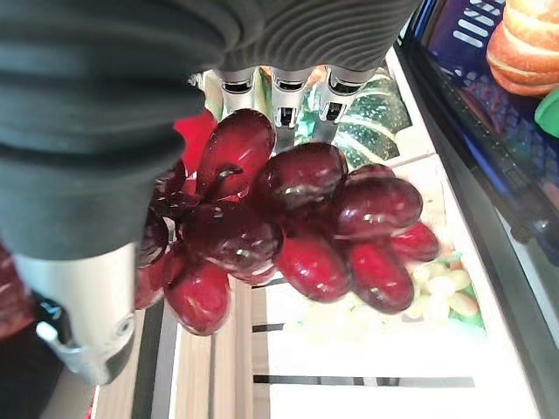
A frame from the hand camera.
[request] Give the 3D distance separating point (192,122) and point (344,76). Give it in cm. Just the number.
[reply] 6.8
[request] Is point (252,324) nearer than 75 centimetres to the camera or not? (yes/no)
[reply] Yes
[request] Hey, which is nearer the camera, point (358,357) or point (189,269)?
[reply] point (189,269)
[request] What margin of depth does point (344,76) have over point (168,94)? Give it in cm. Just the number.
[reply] 5.0
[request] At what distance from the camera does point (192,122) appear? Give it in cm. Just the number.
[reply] 12.8
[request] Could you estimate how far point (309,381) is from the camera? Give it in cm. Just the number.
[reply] 41.3
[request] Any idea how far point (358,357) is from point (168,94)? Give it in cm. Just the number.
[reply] 42.1
